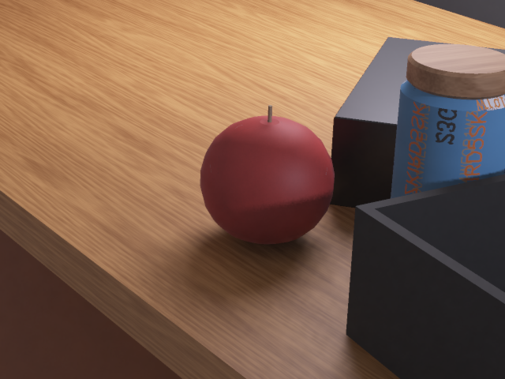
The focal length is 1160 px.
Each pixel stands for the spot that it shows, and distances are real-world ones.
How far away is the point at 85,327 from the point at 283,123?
0.915 m

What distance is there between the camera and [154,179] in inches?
31.62

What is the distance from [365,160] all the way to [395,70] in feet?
0.385

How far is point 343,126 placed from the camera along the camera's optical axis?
0.750 m

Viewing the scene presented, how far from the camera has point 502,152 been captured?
65.6cm

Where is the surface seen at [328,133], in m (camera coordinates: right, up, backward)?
(0.059, 0.044, -0.900)

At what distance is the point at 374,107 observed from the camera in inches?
30.24

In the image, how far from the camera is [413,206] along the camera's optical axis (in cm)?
60.0

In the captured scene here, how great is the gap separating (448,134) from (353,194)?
0.442 ft

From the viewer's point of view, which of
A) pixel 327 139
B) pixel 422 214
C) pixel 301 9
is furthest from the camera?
pixel 301 9

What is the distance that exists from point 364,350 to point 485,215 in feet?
0.330

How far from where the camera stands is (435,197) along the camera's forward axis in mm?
605

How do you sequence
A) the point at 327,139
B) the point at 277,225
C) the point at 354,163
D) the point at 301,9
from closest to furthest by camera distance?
the point at 277,225 → the point at 354,163 → the point at 327,139 → the point at 301,9

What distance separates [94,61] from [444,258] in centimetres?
58.0

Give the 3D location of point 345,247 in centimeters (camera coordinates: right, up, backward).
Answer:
(5.7, -3.6, -71.5)

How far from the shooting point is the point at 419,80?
0.646 meters

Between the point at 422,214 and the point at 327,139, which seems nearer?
the point at 422,214

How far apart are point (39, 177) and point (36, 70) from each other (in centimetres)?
24.3

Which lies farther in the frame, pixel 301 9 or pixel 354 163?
pixel 301 9

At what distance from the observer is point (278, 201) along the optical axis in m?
0.673

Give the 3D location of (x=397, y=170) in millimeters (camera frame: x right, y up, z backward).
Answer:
(85, 11, -677)

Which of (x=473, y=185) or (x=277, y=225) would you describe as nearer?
(x=473, y=185)

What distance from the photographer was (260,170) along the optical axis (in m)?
0.671
